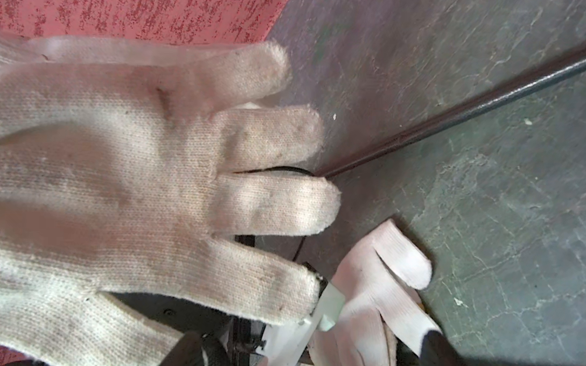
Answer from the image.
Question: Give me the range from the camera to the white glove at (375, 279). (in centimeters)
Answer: 33.5

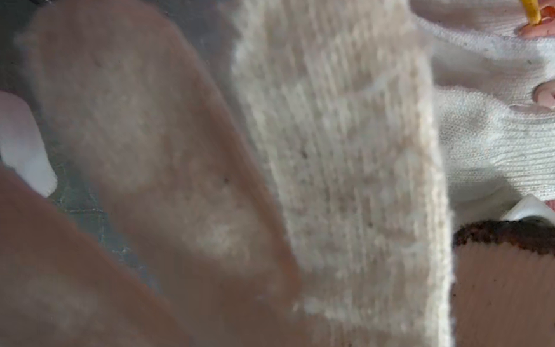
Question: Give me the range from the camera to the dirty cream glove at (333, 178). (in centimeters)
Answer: 6.3

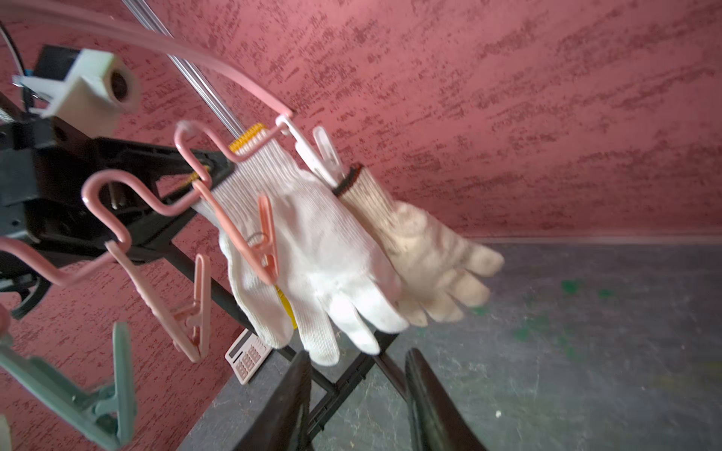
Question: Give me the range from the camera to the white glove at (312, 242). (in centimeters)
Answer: 19.5

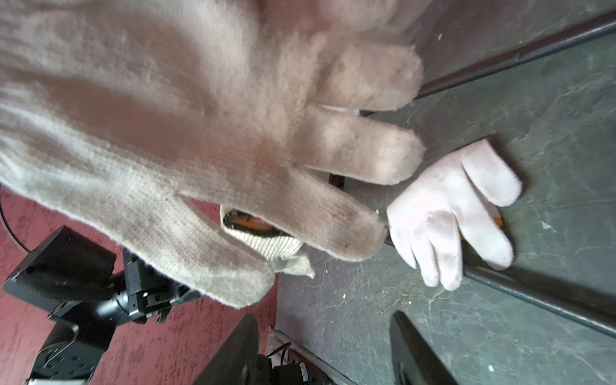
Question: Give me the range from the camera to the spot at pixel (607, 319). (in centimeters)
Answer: 15.9

